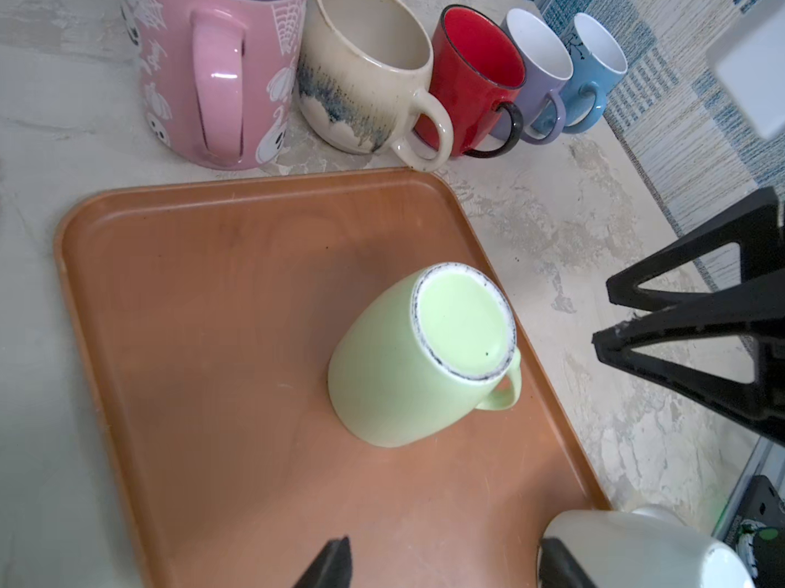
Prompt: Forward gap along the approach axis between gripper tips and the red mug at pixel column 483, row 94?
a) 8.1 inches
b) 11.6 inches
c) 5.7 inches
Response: b) 11.6 inches

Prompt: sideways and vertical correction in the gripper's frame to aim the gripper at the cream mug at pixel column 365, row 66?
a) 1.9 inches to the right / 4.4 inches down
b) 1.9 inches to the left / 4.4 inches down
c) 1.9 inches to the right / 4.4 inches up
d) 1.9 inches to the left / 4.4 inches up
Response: d) 1.9 inches to the left / 4.4 inches up

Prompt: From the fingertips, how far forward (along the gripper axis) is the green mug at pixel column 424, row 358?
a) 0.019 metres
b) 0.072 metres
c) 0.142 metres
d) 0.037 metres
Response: b) 0.072 metres

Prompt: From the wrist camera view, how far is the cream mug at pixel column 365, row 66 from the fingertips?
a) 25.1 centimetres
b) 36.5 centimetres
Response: a) 25.1 centimetres

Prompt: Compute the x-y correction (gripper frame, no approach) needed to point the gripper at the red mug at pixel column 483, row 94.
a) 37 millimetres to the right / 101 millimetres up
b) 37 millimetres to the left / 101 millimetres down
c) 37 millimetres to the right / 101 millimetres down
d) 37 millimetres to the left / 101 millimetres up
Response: a) 37 millimetres to the right / 101 millimetres up

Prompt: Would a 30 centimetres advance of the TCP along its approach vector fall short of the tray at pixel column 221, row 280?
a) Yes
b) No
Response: b) No

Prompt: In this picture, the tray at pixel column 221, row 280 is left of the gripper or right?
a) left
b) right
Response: a) left

